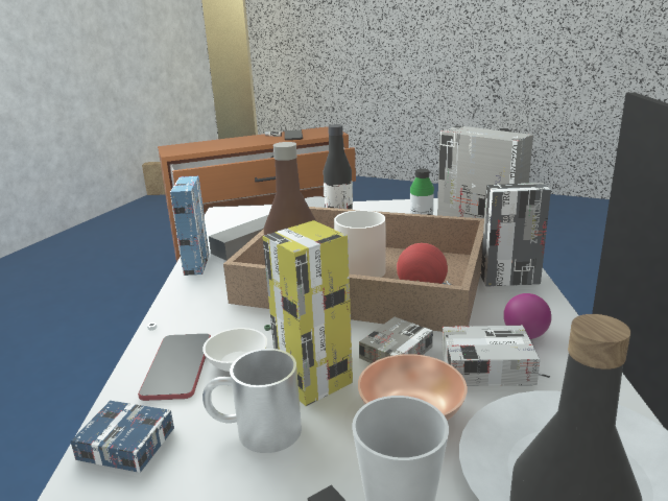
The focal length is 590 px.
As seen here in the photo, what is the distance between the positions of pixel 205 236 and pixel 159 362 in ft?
1.24

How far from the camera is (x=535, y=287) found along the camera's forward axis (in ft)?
3.32

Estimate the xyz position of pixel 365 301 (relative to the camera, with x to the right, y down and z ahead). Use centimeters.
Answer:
(4.9, 7.9, 91.6)

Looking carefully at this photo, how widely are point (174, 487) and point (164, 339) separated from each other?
0.986 ft

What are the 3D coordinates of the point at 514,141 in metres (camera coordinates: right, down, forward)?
(0.323, -0.196, 1.060)

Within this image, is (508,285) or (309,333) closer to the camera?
(309,333)

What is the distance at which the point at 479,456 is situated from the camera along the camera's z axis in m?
0.64

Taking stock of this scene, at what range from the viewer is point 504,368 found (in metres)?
0.76

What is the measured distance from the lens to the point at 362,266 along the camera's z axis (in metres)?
1.04

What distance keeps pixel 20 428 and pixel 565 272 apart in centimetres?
232.4

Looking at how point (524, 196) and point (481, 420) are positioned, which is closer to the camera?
point (481, 420)

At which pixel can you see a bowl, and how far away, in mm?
[414, 381], 763 mm

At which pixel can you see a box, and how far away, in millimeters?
(123,435), 665 millimeters

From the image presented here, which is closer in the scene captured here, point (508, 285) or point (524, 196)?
point (524, 196)

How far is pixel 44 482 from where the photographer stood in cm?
168.0

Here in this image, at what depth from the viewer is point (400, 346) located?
81.1cm

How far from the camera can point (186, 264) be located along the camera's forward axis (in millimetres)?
1106

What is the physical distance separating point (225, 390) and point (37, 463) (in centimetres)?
130.4

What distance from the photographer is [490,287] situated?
1.02 metres
